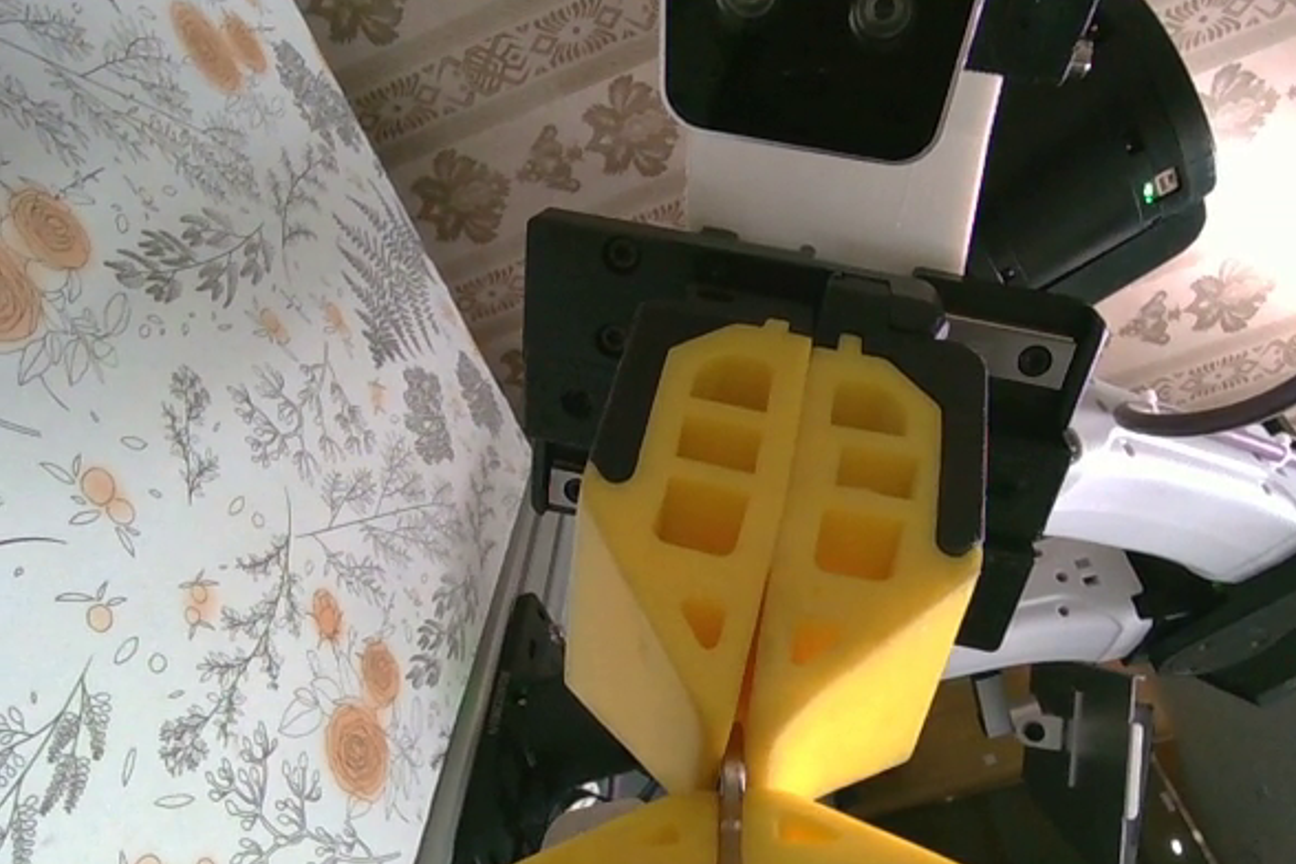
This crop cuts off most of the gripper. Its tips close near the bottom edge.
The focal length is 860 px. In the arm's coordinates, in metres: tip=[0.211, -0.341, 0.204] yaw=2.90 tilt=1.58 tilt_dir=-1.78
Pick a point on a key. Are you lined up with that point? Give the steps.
Key: at (730, 798)
Spot straight below the gripper: (727, 829)
Error right in the image ~ -0.008 m
Error up in the image ~ -0.005 m, after correcting for the viewing angle (in raw pixels, the point is above the landing spot)
Image right, in the arm's axes = (cos(yaw), sin(yaw)) = (cos(2.90), sin(2.90)) = (-0.971, 0.239)
Image up, in the arm's axes = (-sin(yaw), cos(yaw)) = (-0.239, -0.971)
Move = error right * image right + error up * image up = -0.008 * (-0.971, 0.239) + (-0.005) * (-0.239, -0.971) = (0.009, 0.003) m
Target = tip + move = (0.211, -0.341) + (0.009, 0.003) = (0.220, -0.338) m
Length of the move = sqrt(0.009**2 + 0.003**2) = 0.009 m
Lined up (within 0.02 m)? 0.009 < 0.02, so yes
